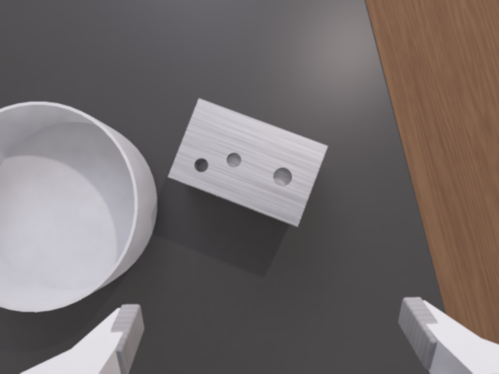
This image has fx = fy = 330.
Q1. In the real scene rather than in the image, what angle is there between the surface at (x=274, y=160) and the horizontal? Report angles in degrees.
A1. 0

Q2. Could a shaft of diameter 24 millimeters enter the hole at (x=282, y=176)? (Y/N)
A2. N

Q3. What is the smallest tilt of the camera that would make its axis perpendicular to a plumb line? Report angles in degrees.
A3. 87

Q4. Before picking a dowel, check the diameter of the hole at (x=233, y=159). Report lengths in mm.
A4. 10

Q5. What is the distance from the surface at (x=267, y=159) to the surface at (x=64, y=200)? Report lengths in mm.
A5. 179

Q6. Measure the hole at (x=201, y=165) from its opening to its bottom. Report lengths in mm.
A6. 17

